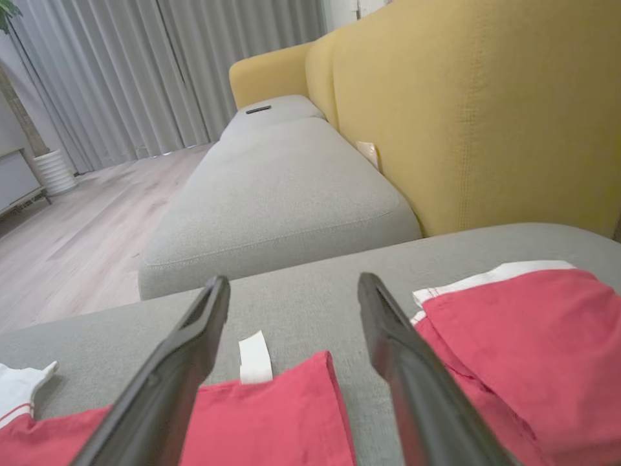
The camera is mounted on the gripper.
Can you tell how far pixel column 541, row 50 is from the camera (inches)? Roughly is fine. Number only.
16
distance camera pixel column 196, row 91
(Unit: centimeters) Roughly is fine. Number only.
338
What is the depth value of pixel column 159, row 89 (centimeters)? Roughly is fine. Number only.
332
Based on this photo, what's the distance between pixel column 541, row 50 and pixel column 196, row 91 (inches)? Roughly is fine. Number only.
139
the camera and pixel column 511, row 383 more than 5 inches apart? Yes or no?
Yes.
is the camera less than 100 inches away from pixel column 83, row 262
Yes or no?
Yes.
